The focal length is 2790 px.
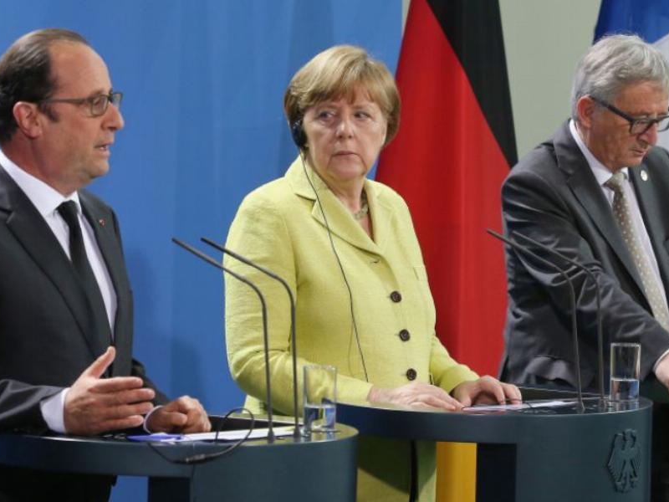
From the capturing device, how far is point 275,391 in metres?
5.87

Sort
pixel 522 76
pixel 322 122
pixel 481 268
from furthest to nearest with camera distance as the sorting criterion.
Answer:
pixel 522 76, pixel 481 268, pixel 322 122

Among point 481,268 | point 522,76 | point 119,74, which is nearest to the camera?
point 119,74

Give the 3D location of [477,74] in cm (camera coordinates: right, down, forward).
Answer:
(46, -57, 903)

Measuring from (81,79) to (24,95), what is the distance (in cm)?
12

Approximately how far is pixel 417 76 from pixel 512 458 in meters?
3.87

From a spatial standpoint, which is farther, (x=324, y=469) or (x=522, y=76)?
(x=522, y=76)

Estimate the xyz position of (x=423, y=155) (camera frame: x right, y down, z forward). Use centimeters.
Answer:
(28, -31, 893)

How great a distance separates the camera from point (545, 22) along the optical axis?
11028 millimetres

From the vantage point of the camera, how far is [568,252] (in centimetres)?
679

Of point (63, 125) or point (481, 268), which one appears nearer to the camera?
point (63, 125)

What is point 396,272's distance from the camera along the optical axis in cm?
645

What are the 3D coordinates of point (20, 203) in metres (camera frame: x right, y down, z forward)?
(-0.57, -0.09, 5.07)

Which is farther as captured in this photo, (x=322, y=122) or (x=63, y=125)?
(x=322, y=122)

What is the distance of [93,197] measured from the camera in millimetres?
5675

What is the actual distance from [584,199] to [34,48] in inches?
85.2

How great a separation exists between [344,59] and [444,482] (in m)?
2.22

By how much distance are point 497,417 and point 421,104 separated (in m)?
3.79

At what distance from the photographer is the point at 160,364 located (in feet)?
26.1

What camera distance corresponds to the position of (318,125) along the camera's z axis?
637 cm

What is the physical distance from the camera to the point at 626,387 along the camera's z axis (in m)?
5.90

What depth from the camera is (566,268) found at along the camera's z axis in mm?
6786

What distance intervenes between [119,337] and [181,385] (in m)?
2.77
